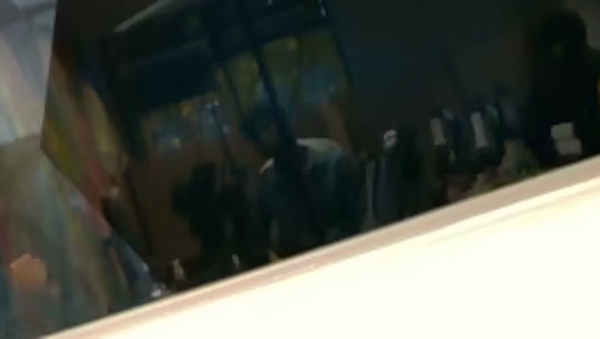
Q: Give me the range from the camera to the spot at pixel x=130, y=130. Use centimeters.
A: 80.5
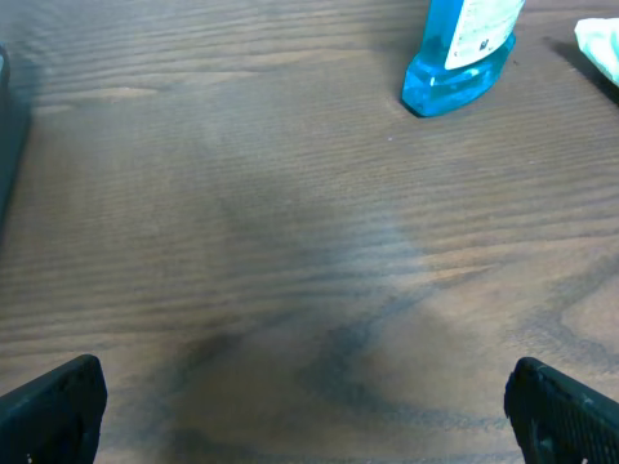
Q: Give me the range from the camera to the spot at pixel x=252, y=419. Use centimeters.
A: 18.8
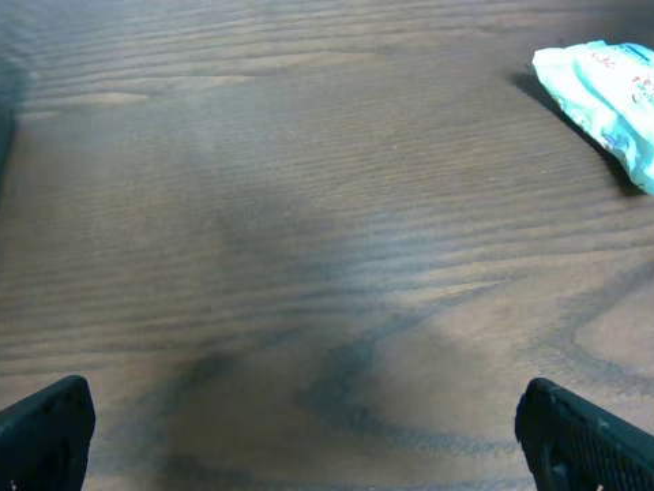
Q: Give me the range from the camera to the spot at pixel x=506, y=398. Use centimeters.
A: 20.1
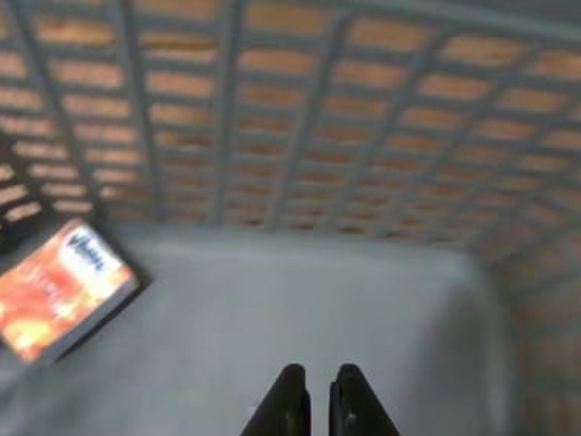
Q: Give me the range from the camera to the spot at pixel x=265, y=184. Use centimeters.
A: 28.2
